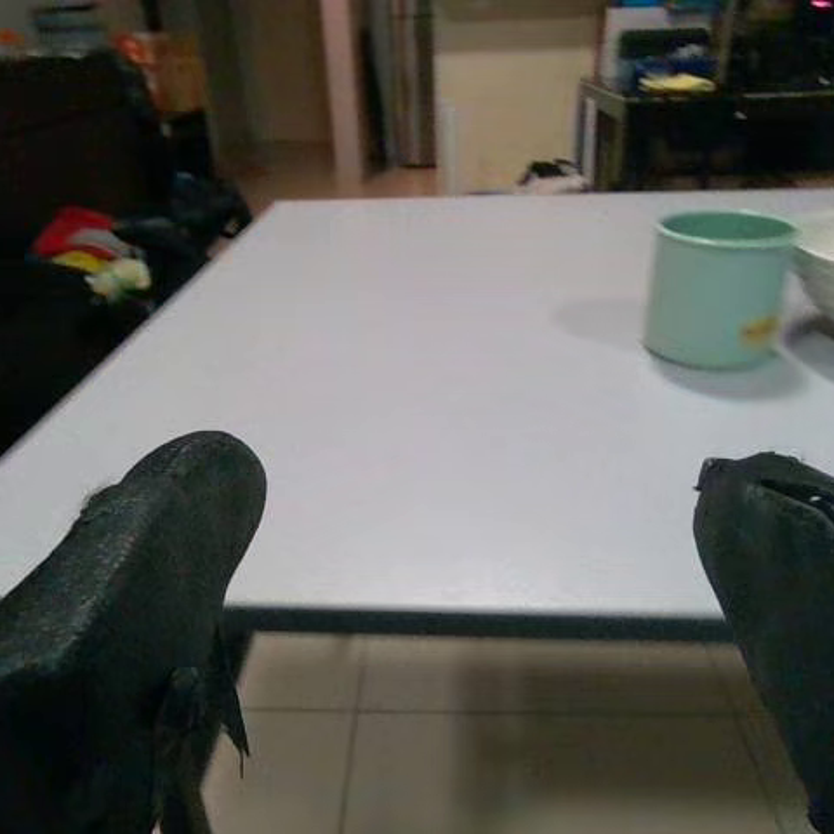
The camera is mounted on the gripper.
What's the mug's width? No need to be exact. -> 0.07 m
